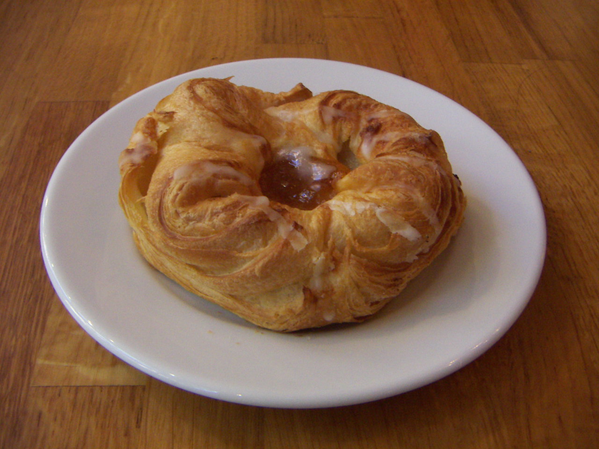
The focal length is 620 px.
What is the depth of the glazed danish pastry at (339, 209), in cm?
22.4
